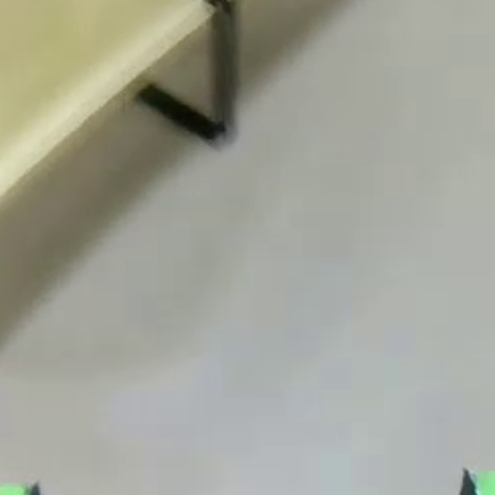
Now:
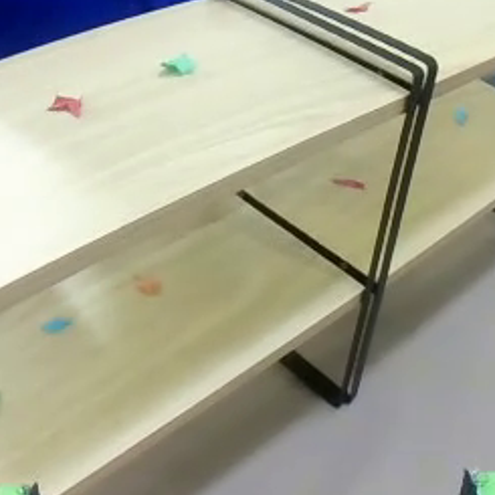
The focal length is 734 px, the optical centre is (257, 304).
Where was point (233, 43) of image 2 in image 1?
out of view
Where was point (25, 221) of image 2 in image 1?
out of view
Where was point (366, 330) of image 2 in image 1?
[229, 52]
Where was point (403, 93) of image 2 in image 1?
out of view
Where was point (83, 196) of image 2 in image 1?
out of view
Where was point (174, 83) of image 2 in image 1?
out of view
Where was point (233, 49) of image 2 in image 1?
out of view
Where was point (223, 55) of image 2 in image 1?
out of view
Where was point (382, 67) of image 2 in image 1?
out of view
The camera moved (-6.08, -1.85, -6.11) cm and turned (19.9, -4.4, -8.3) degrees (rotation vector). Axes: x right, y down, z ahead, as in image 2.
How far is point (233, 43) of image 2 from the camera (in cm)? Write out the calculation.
Match in image 1: out of view, so can't triangulate
Depth by eye ≈ 49.0 cm
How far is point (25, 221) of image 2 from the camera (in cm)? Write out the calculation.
Match in image 1: out of view, so can't triangulate
Depth by eye ≈ 34.0 cm
